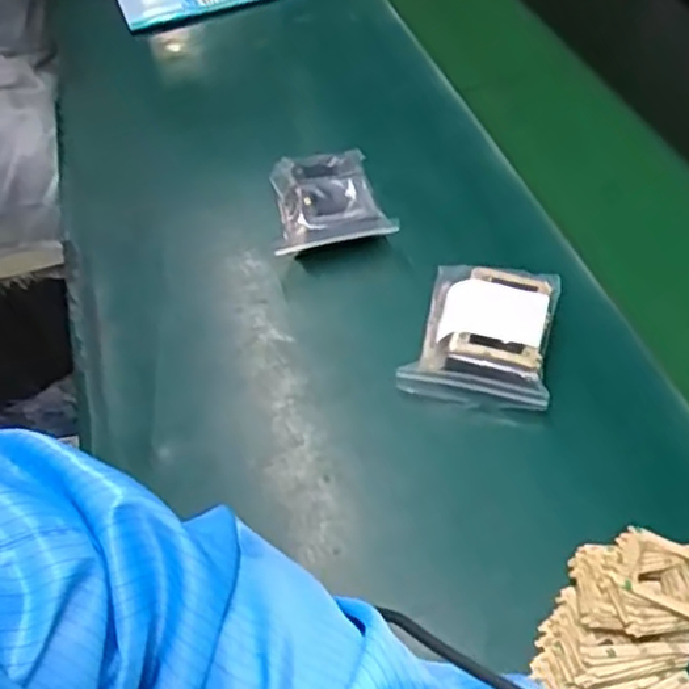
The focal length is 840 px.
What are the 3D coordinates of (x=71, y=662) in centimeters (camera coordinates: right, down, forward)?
(-9.3, 10.8, 28.4)

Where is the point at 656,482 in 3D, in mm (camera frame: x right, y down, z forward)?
(171, 75, 459)

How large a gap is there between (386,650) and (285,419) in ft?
0.771

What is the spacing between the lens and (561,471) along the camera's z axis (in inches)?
18.56

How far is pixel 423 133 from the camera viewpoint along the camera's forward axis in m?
0.709

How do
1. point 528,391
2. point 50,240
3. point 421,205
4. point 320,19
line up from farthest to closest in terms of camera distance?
point 50,240, point 320,19, point 421,205, point 528,391

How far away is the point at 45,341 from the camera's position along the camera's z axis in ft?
3.050

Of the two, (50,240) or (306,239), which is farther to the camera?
(50,240)

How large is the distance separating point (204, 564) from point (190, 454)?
19.4 cm

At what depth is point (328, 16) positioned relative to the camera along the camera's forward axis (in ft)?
2.953

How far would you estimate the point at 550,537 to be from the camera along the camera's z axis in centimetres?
44.5

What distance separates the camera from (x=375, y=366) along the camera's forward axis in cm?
53.0

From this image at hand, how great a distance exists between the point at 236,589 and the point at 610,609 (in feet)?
0.612

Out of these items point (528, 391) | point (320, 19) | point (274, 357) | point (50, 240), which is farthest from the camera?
point (50, 240)

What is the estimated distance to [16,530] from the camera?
0.933 feet

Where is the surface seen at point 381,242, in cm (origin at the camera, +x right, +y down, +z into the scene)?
(2.7, -7.5, 62.0)

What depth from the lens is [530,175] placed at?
1.711 metres

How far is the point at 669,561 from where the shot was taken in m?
0.418

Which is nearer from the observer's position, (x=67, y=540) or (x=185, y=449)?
(x=67, y=540)

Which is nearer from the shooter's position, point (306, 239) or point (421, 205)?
point (306, 239)

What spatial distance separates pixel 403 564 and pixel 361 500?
4.7cm

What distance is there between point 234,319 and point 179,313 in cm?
4.2

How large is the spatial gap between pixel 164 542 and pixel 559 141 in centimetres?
148.9
